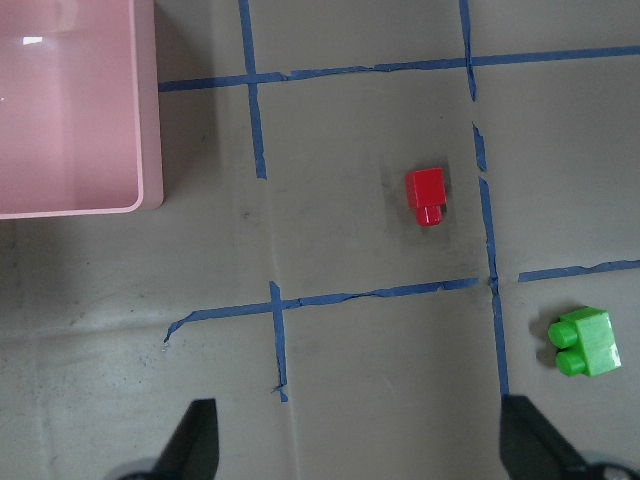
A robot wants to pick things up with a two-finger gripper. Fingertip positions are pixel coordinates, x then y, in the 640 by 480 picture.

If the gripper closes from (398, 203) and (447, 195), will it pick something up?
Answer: Yes

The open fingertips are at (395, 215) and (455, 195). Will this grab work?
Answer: Yes

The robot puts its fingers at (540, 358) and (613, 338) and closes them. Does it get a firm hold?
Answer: Yes

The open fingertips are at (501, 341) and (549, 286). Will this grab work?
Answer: No

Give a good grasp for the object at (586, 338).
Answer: [[570, 302], [581, 379]]

